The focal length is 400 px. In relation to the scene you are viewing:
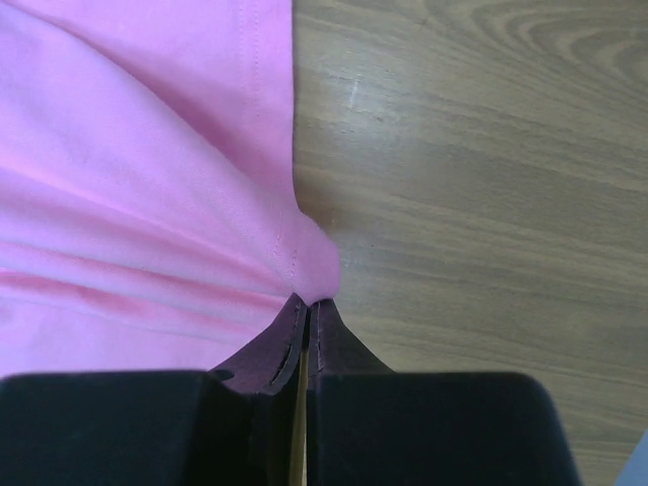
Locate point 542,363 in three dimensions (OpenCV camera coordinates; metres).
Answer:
(0.133, 0.073, 0.244)

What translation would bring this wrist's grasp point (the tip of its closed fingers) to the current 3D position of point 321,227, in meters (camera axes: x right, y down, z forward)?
(0.003, -0.029, 0.052)

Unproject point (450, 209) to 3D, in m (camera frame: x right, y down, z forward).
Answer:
(0.063, -0.019, 0.205)

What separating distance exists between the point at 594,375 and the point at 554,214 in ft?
0.386

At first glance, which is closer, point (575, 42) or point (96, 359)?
point (575, 42)

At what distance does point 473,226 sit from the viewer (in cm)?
20.9

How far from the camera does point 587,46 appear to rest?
0.603ft

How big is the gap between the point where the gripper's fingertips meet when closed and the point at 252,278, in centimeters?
5.4

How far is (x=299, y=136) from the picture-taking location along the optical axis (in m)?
0.185

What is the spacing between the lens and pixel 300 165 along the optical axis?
190 mm

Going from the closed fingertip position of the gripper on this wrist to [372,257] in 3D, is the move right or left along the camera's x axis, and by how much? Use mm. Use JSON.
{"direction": "right", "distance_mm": 29}

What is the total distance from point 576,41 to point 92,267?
252mm

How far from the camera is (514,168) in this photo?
0.657 feet

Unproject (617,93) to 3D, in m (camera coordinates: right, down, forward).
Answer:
(0.142, -0.074, 0.192)

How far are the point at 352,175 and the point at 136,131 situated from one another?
0.324 ft

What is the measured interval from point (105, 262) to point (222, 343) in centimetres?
7.1

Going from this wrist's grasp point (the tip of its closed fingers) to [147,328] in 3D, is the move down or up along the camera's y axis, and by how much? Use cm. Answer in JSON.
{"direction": "down", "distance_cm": 2.4}

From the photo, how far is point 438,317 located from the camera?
22.6 cm

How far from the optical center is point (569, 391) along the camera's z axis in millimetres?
253

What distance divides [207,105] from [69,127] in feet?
0.197

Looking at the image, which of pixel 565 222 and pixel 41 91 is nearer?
pixel 41 91

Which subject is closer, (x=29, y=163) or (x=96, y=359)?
(x=29, y=163)

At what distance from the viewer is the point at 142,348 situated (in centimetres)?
21.2

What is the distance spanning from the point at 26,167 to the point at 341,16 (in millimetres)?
156

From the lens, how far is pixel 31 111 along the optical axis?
0.170m
